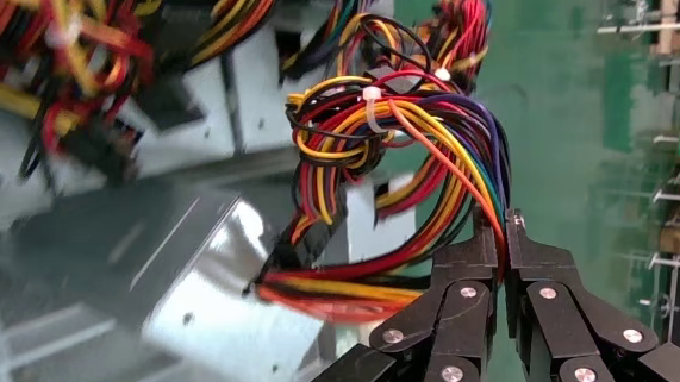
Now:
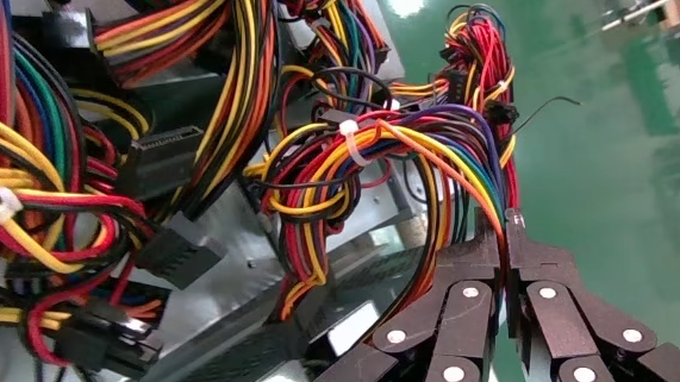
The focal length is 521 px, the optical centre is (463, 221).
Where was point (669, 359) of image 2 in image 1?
on the gripper
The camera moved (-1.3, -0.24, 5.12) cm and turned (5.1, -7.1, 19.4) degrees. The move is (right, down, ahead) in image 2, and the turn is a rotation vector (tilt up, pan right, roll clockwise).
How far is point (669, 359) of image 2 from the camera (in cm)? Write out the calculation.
Match in image 1: it moves with the camera, so can't triangulate
Estimated depth ≈ 9.3 cm
